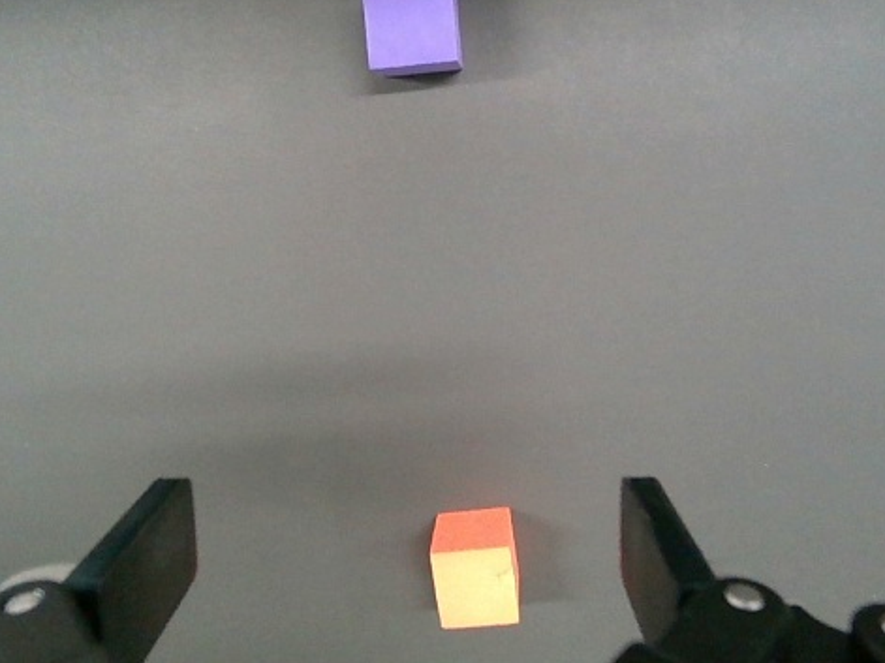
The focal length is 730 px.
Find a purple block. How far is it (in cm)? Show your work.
Location: (412, 29)
Edge pixels: (367, 28), (457, 19)
Size in pixels = √((457 - 367)² + (28 - 19)²) = 90 px
Actual size ≈ 6.2 cm
Depth = focal length · actual size / size in pixels = 730 · 6.2 / 90 = 50.3 cm
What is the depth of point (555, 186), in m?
0.557
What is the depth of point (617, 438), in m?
0.580
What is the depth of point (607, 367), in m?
0.573
